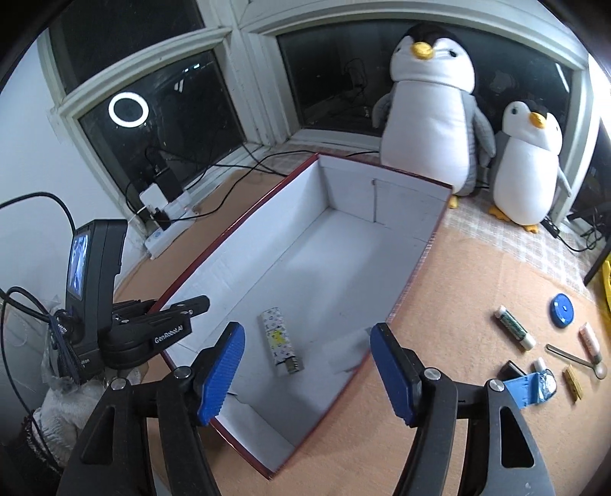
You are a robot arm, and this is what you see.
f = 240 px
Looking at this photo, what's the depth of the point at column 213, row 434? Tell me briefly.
Looking through the camera, the point at column 213, row 434 is about 0.201 m away.

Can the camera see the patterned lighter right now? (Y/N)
Y.

